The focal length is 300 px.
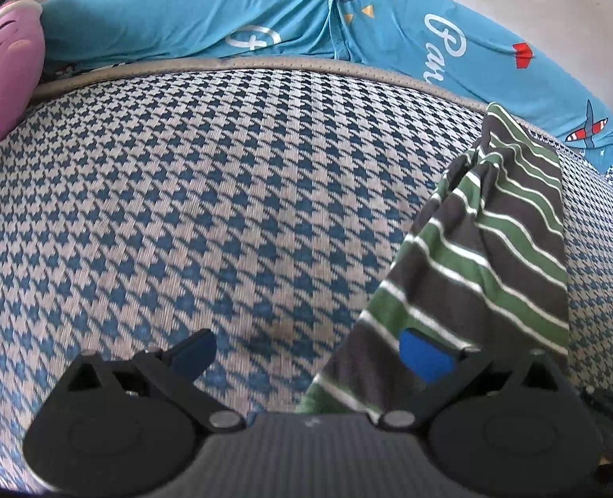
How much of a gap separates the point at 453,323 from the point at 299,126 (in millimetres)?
221

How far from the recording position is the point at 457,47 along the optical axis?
1.124 ft

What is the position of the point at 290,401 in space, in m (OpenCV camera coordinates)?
(-0.009, 0.082, 0.145)

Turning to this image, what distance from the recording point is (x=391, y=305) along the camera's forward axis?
0.581 ft

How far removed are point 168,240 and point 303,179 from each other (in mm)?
116

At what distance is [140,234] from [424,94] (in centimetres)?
40.8

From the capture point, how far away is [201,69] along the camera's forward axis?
330 millimetres

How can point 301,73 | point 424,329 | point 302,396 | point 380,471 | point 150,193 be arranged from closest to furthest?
point 380,471 → point 302,396 → point 424,329 → point 150,193 → point 301,73

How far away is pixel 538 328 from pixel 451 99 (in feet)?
1.19

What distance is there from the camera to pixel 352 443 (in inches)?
1.95

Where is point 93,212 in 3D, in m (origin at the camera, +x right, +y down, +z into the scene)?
(-0.171, -0.031, 0.193)

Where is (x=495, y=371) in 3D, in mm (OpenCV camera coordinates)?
(62, 39, 76)

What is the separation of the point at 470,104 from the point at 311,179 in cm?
35.3

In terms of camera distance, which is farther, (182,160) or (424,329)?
(182,160)

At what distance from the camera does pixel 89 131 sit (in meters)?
0.24

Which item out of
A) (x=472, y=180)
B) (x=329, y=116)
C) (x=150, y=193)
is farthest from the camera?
(x=329, y=116)

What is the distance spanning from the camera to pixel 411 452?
1.81 inches

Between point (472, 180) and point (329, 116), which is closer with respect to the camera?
point (472, 180)

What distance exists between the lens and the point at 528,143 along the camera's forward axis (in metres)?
0.34

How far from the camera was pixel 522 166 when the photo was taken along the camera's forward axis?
0.30 meters

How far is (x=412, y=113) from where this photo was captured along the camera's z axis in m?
0.33

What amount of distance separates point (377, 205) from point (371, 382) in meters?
0.14

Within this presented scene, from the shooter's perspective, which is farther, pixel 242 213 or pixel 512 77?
pixel 512 77
